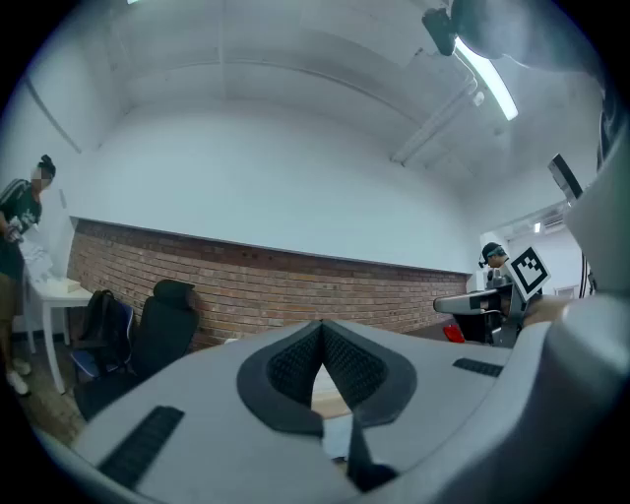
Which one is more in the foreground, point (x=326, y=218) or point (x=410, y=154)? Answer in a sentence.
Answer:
In this photo, of point (x=326, y=218) and point (x=410, y=154), the one closer to the camera is point (x=326, y=218).
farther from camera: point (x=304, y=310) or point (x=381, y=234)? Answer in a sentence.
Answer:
Of point (x=304, y=310) and point (x=381, y=234), the camera is farther from point (x=381, y=234).
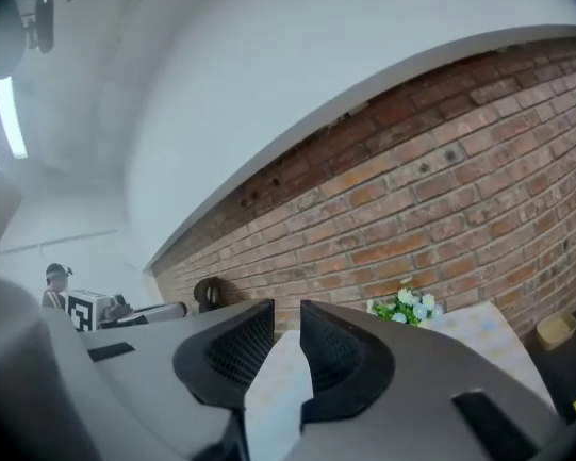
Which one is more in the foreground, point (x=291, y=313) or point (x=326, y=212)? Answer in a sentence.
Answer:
In this photo, of point (x=291, y=313) and point (x=326, y=212), the one closer to the camera is point (x=326, y=212).
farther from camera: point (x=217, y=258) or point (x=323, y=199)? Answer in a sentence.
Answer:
Of point (x=217, y=258) and point (x=323, y=199), the camera is farther from point (x=217, y=258).
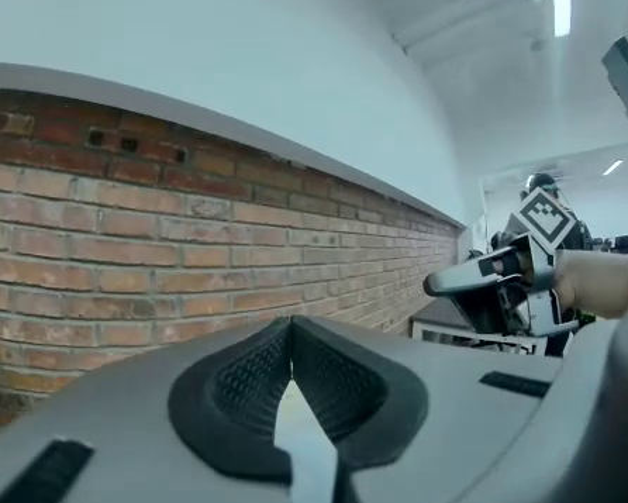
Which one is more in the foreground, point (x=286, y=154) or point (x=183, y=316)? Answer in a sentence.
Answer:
In this photo, of point (x=286, y=154) and point (x=183, y=316), the one closer to the camera is point (x=183, y=316).
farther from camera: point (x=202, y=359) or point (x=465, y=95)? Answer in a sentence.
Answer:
Of point (x=202, y=359) and point (x=465, y=95), the camera is farther from point (x=465, y=95).
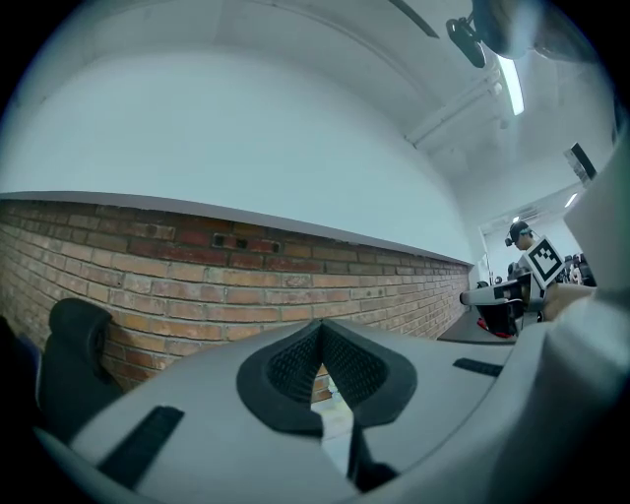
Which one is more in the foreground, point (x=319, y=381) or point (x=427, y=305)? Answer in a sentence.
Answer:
In this photo, of point (x=319, y=381) and point (x=427, y=305), the one closer to the camera is point (x=319, y=381).
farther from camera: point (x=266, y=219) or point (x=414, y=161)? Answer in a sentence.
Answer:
Of point (x=266, y=219) and point (x=414, y=161), the camera is farther from point (x=414, y=161).
